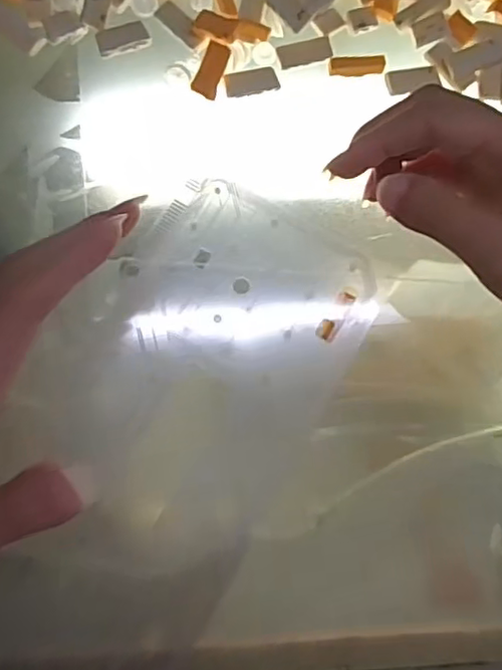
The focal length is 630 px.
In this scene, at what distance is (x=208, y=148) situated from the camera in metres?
0.265

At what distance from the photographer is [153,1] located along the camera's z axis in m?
0.267

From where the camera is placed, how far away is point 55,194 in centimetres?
26.5

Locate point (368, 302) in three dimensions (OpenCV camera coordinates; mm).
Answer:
(49, -14, 257)

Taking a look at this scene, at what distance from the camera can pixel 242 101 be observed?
0.266 meters

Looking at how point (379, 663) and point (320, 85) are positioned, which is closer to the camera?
point (379, 663)

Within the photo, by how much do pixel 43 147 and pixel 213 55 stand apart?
83mm

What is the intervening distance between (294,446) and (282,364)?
1.29 inches

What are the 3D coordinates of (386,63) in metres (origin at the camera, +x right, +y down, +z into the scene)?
(0.060, -0.120, 0.268)

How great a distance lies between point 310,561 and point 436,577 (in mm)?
50

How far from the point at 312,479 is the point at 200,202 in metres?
0.122

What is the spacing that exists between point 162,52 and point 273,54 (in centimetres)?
4.9

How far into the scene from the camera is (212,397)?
253mm

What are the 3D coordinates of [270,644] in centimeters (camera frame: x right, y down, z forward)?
(0.7, 11.1, 23.9)

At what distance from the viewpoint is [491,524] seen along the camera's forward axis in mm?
256

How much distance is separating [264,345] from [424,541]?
9.9 cm

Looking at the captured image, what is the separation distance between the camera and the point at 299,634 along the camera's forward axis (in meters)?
0.241

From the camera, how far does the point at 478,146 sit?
0.208 meters

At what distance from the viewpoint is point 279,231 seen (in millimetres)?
261
